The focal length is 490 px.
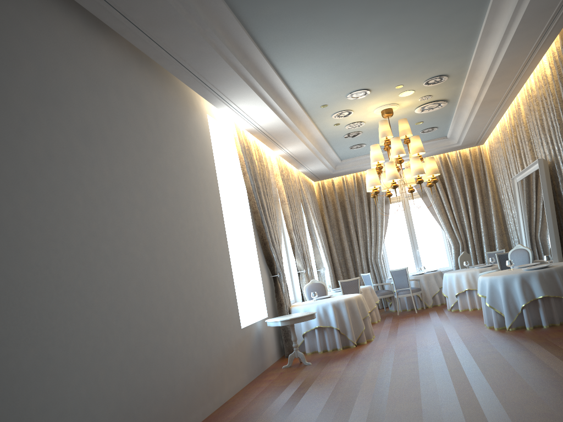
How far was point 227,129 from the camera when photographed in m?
8.45

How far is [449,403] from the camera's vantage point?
4470 mm

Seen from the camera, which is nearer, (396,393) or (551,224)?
(396,393)

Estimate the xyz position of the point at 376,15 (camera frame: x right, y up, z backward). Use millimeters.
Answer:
(1159, 2389, -5958)

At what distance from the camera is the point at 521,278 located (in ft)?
24.1

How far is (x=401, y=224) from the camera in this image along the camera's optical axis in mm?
20874

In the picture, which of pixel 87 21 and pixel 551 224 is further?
pixel 551 224

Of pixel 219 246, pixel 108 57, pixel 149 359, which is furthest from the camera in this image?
pixel 219 246

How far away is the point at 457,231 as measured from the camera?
44.9ft

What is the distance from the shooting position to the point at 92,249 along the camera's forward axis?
412 centimetres

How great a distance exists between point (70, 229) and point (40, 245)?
37 cm

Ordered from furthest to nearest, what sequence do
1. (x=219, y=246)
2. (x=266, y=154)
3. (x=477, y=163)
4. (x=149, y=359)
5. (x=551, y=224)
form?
(x=477, y=163) > (x=266, y=154) > (x=551, y=224) > (x=219, y=246) > (x=149, y=359)

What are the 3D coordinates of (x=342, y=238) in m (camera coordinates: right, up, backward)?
(1.82, -0.81, -14.51)

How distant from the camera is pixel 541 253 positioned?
9233mm

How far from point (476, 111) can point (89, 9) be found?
8.19 metres

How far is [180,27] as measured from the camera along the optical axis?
16.3 ft

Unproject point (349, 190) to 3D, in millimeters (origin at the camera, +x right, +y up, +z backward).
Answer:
(2067, 611, -14844)

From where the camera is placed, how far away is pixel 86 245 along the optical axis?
4.05 metres

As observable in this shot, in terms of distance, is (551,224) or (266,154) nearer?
(551,224)

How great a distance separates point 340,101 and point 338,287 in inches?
277

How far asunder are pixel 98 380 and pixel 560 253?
758cm

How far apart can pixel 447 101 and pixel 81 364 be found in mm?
8679

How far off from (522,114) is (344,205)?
6068 mm
